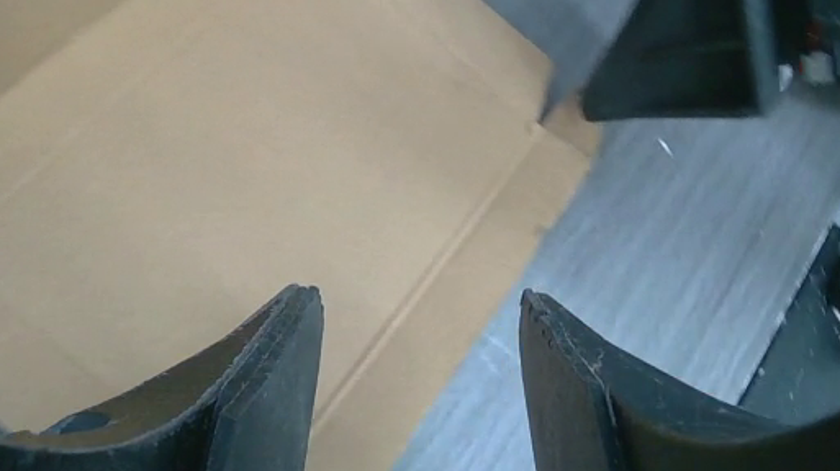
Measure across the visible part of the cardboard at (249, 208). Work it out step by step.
Real size ≈ 19.2 cm
Opposite edges: (35, 66), (466, 352)
Size in pixels = √((466 − 35)² + (352 − 66)²) = 517 px
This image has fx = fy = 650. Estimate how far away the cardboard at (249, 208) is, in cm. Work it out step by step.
Depth = focal length × real size / size in pixels = 650 × 19.2 / 517 = 24.1 cm
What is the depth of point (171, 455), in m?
0.063
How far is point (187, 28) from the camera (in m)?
0.253
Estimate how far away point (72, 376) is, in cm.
20.8
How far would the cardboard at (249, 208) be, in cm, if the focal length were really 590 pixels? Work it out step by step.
Depth = focal length × real size / size in pixels = 590 × 19.2 / 517 = 21.9 cm
